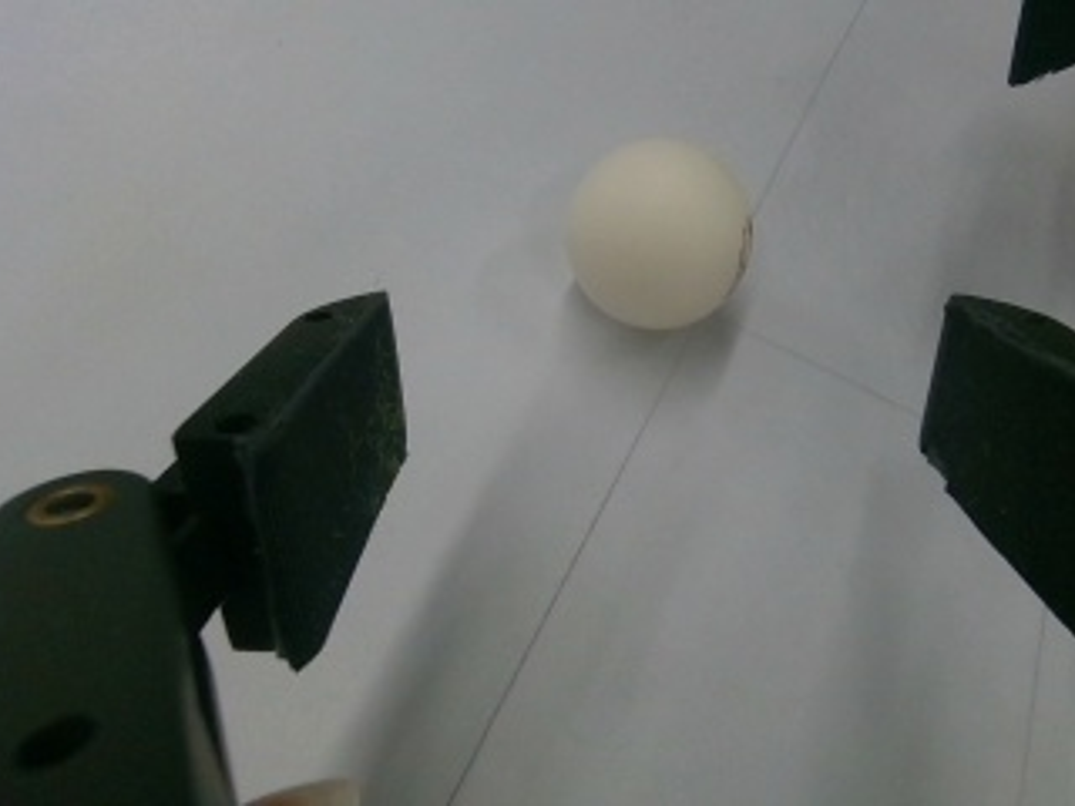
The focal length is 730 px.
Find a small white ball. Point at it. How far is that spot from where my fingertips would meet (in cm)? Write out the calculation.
Where the fingertips would meet: pixel (649, 371), depth ≈ 10.8 cm
Small white ball: pixel (656, 233), depth ≈ 14.2 cm
Ahead = object depth − fingertip depth = 14.2 − 10.8 = 3.4 cm
Right of the fingertips ≈ 0.3 cm
Down from the fingertips ≈ -2.8 cm
Straight-line distance = √(ahead² + right² + down²) = √(3.4² + 0.3² + (-2.8)²) = 4.4 cm
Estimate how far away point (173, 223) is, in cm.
16.6
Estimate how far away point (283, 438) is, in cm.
7.3
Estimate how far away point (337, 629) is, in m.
0.127
